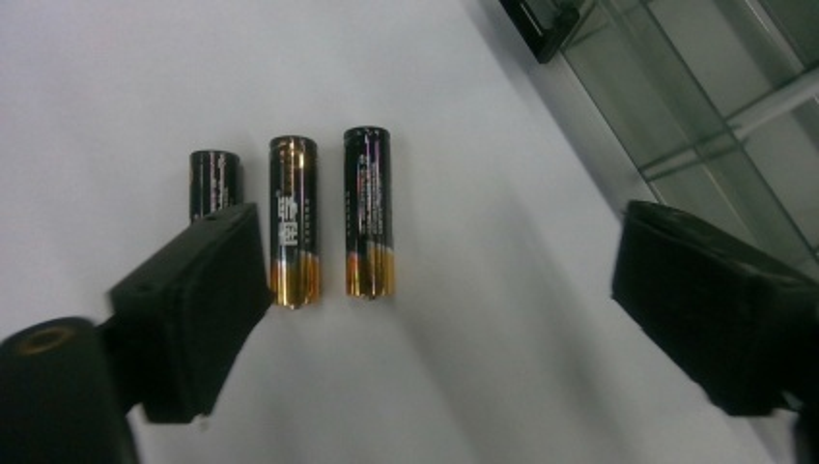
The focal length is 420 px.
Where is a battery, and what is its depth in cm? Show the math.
Pixel: (367, 207)
Edges: (366, 126), (370, 298)
Size in the image = √((370 - 366)² + (298 - 126)²) = 172 px
Actual size ≈ 4.9 cm
Depth = focal length × actual size / size in the image = 420 × 4.9 / 172 = 12.0 cm
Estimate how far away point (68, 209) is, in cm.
13.4
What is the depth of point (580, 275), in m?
0.129
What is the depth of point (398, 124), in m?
0.134
